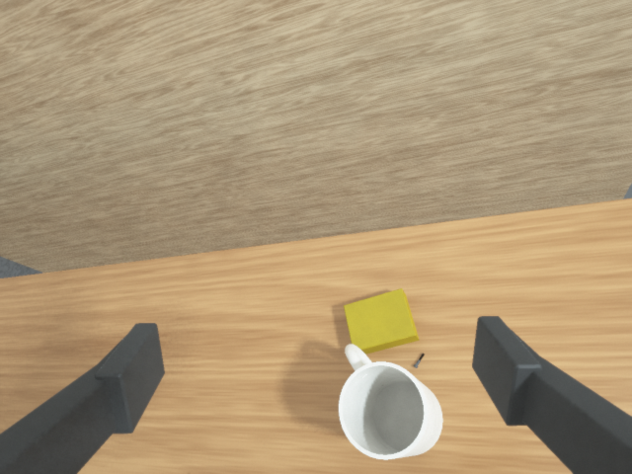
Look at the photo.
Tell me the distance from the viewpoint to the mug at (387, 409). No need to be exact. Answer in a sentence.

In this image, the depth of the mug at (387, 409) is roughly 43 cm.

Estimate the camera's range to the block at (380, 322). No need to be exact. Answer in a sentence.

From where the picture was taken, the block at (380, 322) is about 44 cm away.

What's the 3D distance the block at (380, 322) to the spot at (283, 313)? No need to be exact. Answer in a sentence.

The real-world distance between the block at (380, 322) and the spot at (283, 313) is approximately 14 cm.

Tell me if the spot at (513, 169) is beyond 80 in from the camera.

no

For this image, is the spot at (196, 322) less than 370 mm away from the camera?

no

